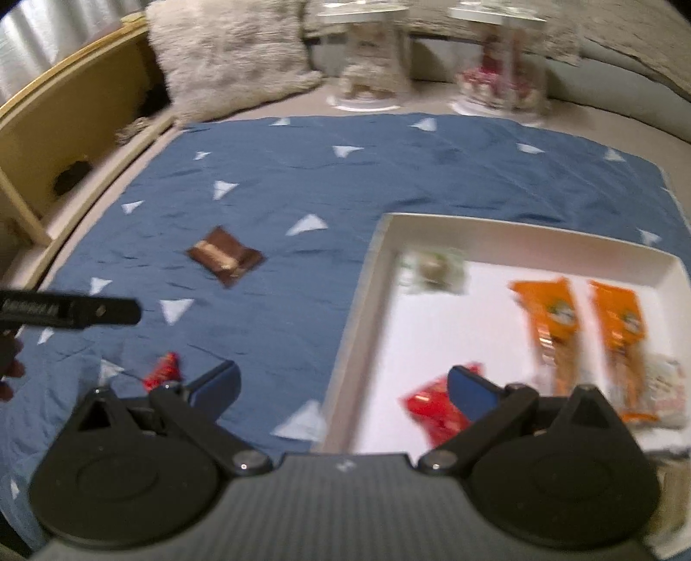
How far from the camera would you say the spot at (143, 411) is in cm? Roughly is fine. 7 centimetres
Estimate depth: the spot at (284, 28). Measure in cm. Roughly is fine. 56 centimetres
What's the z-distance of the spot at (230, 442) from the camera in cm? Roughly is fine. 6 centimetres
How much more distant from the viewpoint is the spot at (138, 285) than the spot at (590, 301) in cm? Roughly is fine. 9 centimetres
